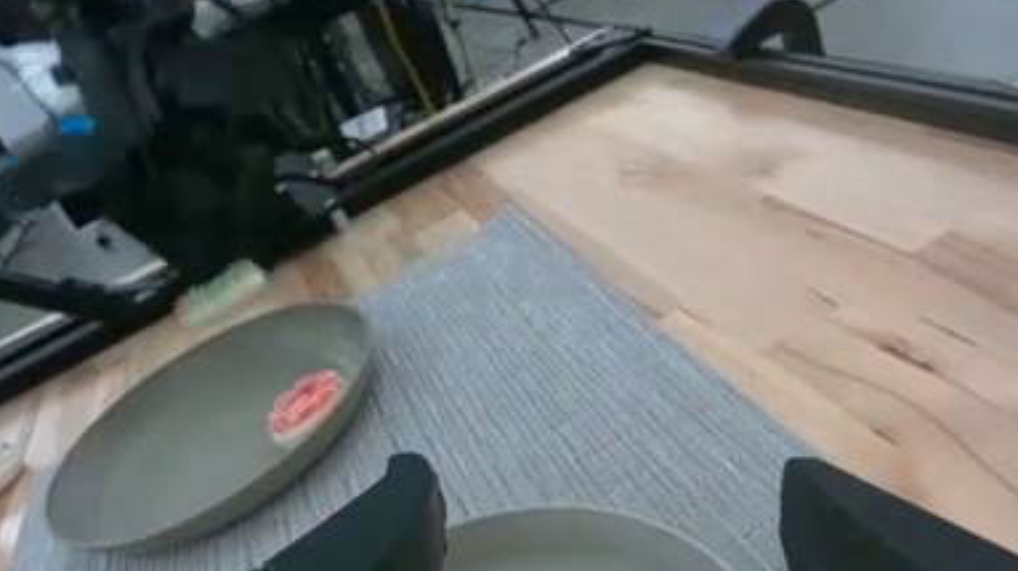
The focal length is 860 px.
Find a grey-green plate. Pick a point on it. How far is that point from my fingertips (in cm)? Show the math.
Where the fingertips would meet: pixel (615, 489), depth ~ 10.9 cm
Grey-green plate: pixel (171, 468), depth ~ 47.1 cm
Forward = object depth - fingertip depth = 47.1 - 10.9 = 36.2 cm
Right of the fingertips ~ -20.8 cm
Down from the fingertips ~ 5.1 cm
Total distance = sqrt(forward**2 + right**2 + down**2) = sqrt(36.2**2 + (-20.8)**2 + 5.1**2) = 42.1 cm
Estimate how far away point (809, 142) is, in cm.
52.2
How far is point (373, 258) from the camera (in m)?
0.637
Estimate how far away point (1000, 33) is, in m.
2.533
